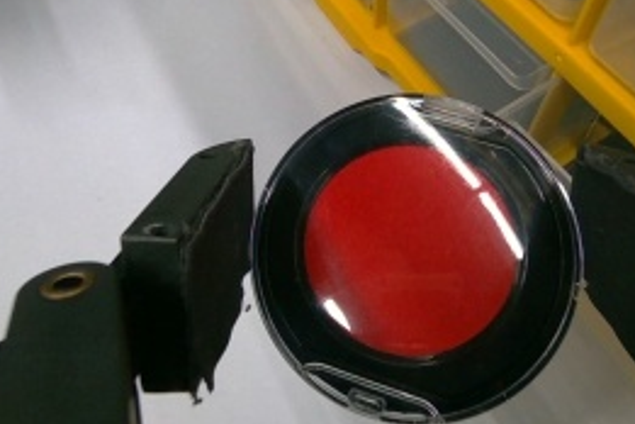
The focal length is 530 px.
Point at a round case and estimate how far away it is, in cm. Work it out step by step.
Location: (419, 247)
Edges: (254, 259), (580, 259)
Size in pixels = 580 - 254 = 326 px
Actual size ≈ 5.0 cm
Distance = focal length · actual size / size in pixels = 530 · 5.0 / 326 = 8.1 cm
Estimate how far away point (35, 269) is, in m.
0.266
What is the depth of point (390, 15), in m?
0.305
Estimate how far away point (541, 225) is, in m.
0.082
